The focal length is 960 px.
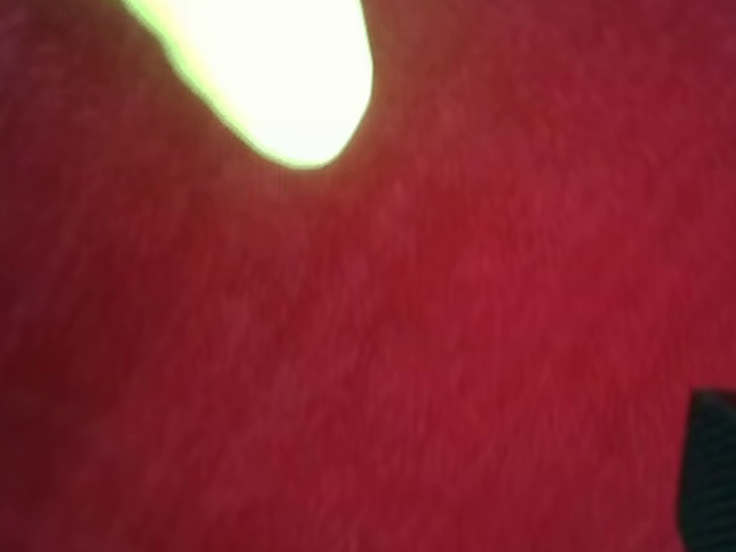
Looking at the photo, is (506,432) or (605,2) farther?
(506,432)

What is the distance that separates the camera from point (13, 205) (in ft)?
0.720

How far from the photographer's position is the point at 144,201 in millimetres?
224

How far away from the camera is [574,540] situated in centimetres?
29.0

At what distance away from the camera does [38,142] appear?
0.215 metres

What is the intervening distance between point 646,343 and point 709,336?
0.018 metres

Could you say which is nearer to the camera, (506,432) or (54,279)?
(54,279)

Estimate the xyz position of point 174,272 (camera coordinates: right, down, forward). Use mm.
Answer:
(-46, -1, 232)

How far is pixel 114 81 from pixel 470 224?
0.296 ft

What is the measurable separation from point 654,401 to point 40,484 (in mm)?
167

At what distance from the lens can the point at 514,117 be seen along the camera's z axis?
0.230 metres

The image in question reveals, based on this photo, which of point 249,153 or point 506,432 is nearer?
point 249,153

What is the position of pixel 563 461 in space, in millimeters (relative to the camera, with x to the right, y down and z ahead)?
(56, 53, 276)

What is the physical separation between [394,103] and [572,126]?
4.5 cm

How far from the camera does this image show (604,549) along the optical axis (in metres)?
0.293

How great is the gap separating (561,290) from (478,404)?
0.039 meters

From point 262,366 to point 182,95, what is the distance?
7.2cm

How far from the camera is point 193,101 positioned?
0.217 meters

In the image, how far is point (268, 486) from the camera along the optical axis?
0.862ft

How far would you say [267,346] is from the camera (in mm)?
245

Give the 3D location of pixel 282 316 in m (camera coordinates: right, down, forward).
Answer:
(-0.021, 0.010, 0.242)
